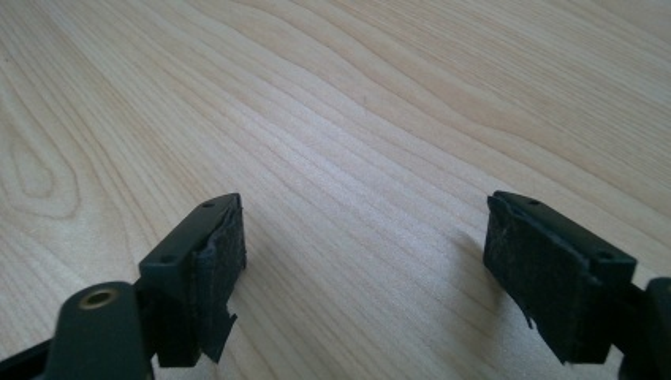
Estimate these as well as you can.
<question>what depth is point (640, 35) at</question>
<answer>~0.16 m.</answer>
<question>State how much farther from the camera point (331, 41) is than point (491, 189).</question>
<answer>~0.04 m.</answer>
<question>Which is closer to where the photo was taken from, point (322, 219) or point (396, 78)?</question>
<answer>Point (322, 219).</answer>
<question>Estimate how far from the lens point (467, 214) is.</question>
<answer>~0.11 m.</answer>
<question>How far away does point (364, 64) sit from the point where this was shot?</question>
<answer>~0.15 m.</answer>
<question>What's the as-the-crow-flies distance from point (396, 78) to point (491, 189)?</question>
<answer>~0.06 m.</answer>
